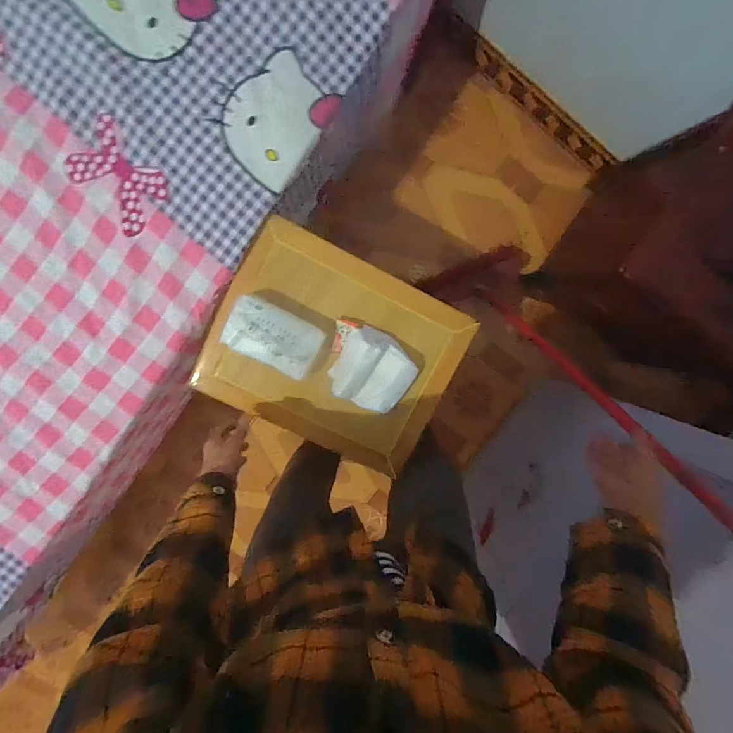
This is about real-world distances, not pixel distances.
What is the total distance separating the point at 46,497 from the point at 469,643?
2.512 ft

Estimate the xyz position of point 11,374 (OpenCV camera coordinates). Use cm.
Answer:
(-60.4, 1.3, 66.5)

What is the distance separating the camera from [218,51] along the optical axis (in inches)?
24.00

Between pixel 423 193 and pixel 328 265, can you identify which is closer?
pixel 328 265

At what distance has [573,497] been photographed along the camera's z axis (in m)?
0.880

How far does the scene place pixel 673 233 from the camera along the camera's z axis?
953mm

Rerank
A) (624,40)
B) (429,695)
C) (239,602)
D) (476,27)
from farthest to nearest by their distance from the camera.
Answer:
(476,27)
(624,40)
(239,602)
(429,695)

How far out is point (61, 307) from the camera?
0.655m

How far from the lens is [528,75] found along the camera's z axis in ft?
3.402

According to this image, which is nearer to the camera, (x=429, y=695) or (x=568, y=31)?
(x=429, y=695)

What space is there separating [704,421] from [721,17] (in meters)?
0.961

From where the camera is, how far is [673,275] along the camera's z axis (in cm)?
99.0

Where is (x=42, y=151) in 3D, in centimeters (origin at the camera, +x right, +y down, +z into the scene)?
(-51.0, -33.8, 61.4)

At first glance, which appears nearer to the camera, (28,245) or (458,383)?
(28,245)

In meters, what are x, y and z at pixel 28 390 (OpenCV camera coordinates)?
(-0.579, 0.042, 0.670)

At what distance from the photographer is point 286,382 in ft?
2.407

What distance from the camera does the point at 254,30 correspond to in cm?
60.9

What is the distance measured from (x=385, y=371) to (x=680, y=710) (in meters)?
0.505

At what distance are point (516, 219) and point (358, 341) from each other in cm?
77.2

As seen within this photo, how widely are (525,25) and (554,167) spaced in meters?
0.341

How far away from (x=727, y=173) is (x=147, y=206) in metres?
1.122

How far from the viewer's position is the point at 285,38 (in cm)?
61.3

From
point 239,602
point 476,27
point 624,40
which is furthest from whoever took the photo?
point 476,27
